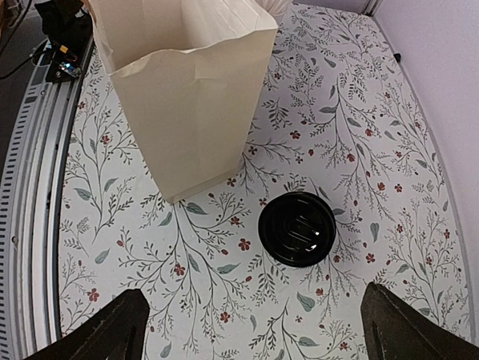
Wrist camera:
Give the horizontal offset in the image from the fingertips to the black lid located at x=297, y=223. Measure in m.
Right: 0.056 m.
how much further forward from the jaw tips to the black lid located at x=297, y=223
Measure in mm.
191 mm.
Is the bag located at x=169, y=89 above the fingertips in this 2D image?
Yes.
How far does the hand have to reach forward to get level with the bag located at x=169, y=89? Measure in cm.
10.9 cm.
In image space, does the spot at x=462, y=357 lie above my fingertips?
No.
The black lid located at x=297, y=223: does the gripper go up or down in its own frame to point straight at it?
Down.
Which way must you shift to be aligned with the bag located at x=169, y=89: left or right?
Left.
